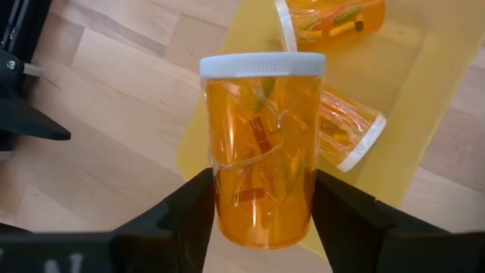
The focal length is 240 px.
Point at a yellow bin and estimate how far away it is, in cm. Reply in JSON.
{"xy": [398, 71], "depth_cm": 18.7}
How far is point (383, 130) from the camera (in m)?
0.189
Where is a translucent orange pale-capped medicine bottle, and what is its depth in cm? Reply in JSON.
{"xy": [263, 86], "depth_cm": 8.0}
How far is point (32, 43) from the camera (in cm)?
29.4
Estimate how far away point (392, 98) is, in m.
0.188
